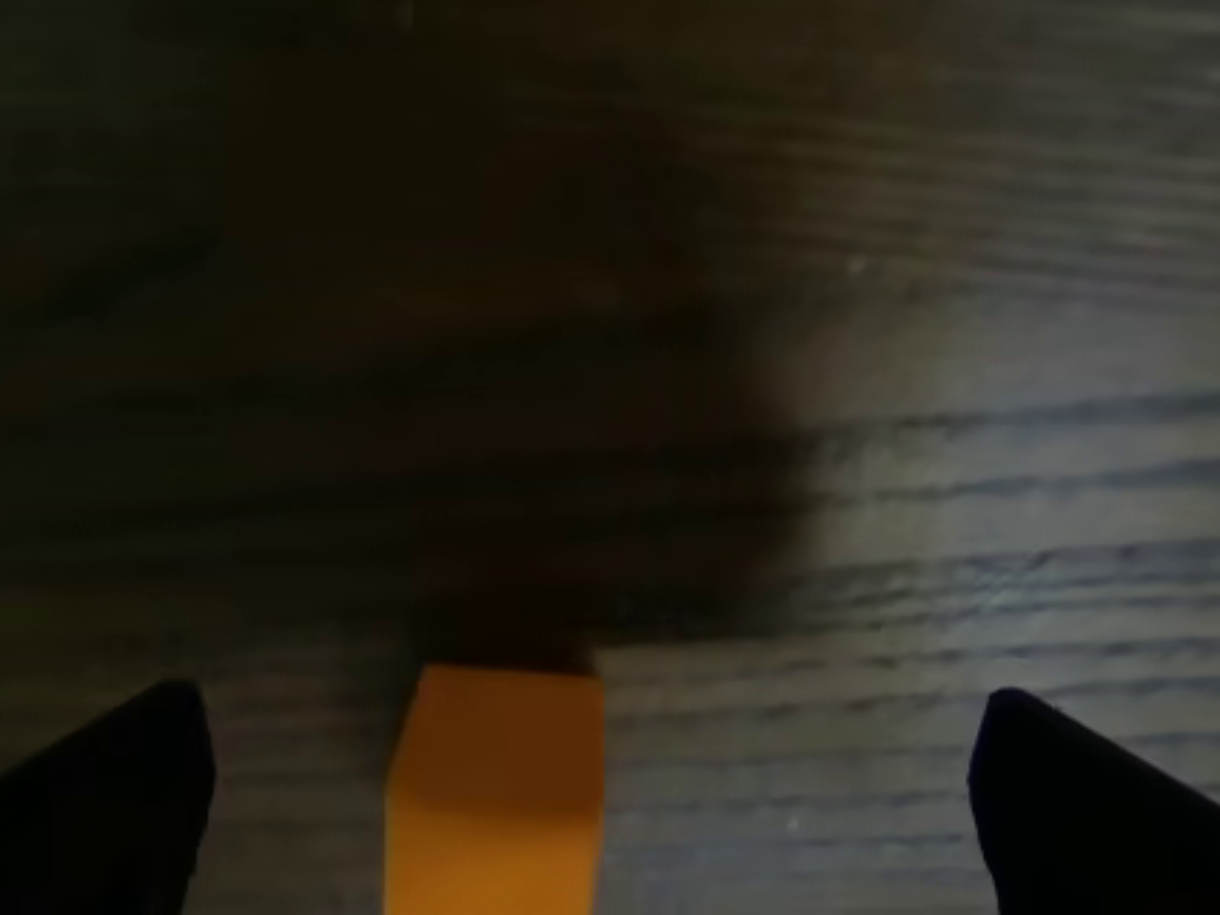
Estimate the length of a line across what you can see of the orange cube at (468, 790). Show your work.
Actual size ≈ 2.5 cm
Edge pixels: (386, 788), (602, 794)
Apparent size = √((602 − 386)² + (794 − 788)²) = 216 px
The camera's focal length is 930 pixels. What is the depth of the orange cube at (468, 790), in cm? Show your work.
Distance from the camera = focal length × actual size / apparent size = 930 × 2.5 / 216 = 10.8 cm
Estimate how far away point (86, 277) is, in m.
0.12
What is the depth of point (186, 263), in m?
0.12
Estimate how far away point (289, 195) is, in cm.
11.8
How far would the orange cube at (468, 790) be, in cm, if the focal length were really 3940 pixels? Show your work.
Distance from the camera = focal length × actual size / apparent size = 3940 × 2.5 / 216 = 45.6 cm
